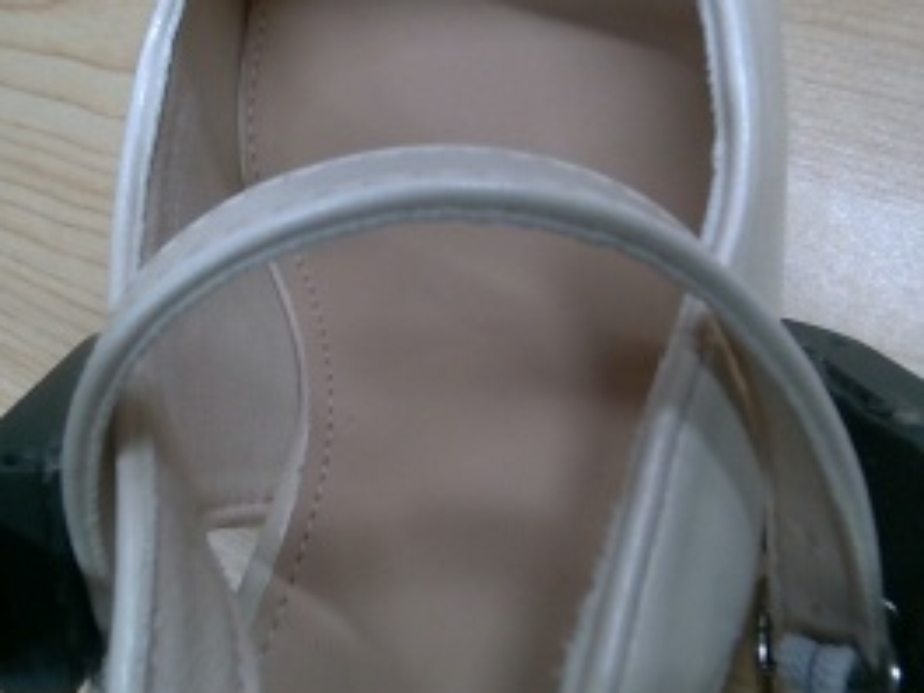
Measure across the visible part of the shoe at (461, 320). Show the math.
Actual size ≈ 5.7 cm
Edge pixels: (110, 320), (775, 320)
Size in pixels = 775 − 110 = 665 px
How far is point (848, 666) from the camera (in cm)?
6.9
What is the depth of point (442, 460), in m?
0.102
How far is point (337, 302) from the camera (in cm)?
10.6
